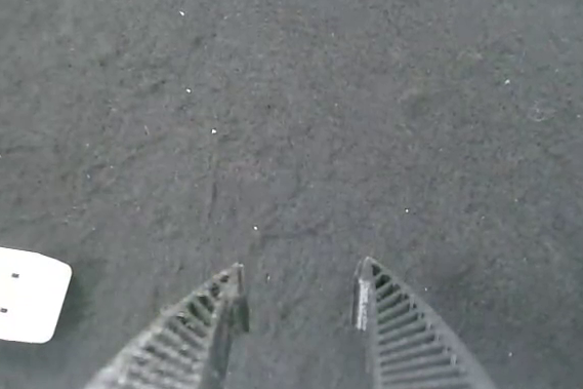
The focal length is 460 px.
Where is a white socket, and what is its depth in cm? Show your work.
Position in the image: (12, 293)
Edge pixels: (6, 340), (20, 251)
Size in pixels = sqrt((20 - 6)**2 + (340 - 251)**2) = 90 px
Real size ~ 2.9 cm
Depth = focal length * real size / size in pixels = 460 * 2.9 / 90 = 14.8 cm
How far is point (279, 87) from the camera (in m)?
0.20
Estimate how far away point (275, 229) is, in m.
0.18
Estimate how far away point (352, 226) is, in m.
0.17
